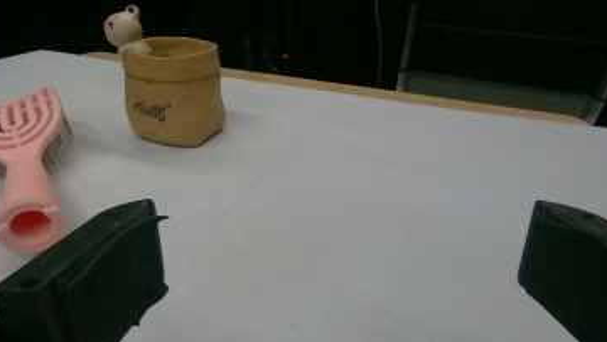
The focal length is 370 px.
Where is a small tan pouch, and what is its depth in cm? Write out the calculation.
Position in the image: (174, 91)
Endpoints: (125, 88), (218, 64)
Size in the image = √((218 - 125)² + (88 - 64)²) = 96 px
Actual size ≈ 8.0 cm
Depth = focal length · actual size / size in the image = 370 · 8.0 / 96 = 30.8 cm
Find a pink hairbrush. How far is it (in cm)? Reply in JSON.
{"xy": [21, 159], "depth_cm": 24.1}
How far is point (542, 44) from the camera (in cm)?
141.7
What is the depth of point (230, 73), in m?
0.566
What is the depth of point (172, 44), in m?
0.325
